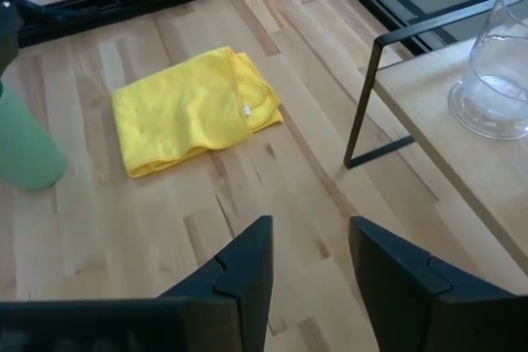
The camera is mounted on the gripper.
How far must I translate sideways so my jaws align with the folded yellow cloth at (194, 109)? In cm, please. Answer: 14.0 cm to the left
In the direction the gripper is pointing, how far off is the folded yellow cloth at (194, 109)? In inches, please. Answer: 13.3 in
